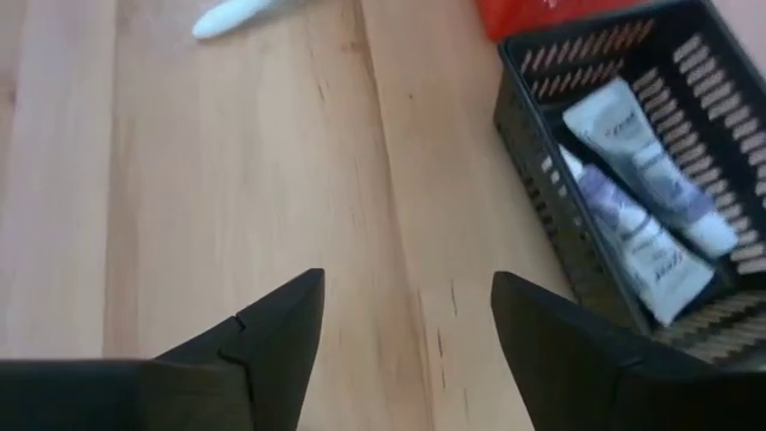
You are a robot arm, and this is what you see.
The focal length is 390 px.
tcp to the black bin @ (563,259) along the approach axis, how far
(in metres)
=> 0.071 metres
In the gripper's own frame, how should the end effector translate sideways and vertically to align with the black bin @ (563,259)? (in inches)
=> Right by 3.0 inches; down by 1.1 inches
